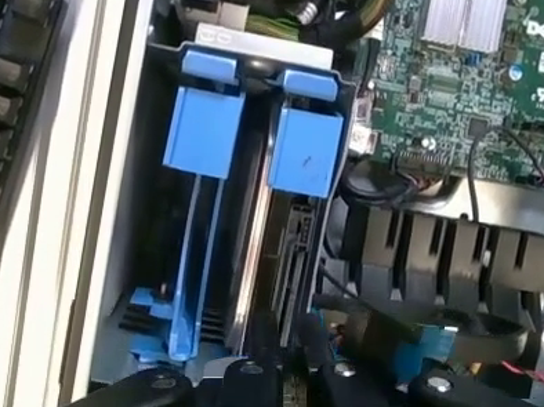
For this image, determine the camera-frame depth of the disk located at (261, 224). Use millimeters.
Roughly 188 millimeters from the viewpoint.

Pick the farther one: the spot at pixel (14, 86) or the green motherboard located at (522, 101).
The green motherboard located at (522, 101) is more distant.

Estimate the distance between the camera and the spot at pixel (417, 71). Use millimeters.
316 millimeters or so.

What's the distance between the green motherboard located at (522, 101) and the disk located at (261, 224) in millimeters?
That's roughly 216 millimeters.

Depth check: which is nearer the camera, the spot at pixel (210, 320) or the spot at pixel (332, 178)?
The spot at pixel (332, 178) is closer to the camera.

